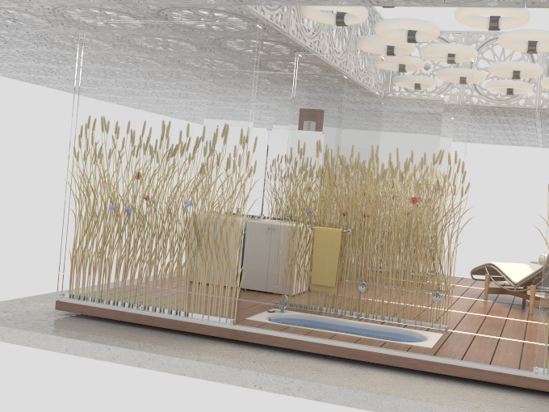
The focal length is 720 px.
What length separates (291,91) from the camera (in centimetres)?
868

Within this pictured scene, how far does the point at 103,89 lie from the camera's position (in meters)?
6.68

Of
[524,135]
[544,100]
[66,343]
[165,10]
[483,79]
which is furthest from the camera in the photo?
[524,135]

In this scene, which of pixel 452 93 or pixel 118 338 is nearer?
pixel 118 338

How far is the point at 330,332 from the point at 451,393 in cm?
134

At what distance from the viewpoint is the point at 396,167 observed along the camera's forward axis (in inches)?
274

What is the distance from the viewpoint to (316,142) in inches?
285

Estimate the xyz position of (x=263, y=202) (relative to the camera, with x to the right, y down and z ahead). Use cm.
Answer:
(-13, -4, 878)

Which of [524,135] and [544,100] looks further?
[524,135]

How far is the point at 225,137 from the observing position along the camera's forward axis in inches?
245

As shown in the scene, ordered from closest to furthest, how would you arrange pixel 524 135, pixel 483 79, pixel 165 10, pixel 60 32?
pixel 165 10 → pixel 60 32 → pixel 483 79 → pixel 524 135

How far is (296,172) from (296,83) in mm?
911

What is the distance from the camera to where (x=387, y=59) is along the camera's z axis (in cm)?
699

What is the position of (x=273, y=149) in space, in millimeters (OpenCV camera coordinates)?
(-13, -694, 8738)

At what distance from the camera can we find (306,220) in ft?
23.9

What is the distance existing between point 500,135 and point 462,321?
944cm

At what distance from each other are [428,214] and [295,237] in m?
1.38

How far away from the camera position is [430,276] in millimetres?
6823

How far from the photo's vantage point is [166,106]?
21.1 feet

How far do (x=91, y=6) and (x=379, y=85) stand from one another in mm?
2896

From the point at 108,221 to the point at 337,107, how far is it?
2487mm

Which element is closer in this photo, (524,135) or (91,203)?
(91,203)

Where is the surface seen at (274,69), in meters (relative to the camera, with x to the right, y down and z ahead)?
(0.01, -1.86, 9.72)
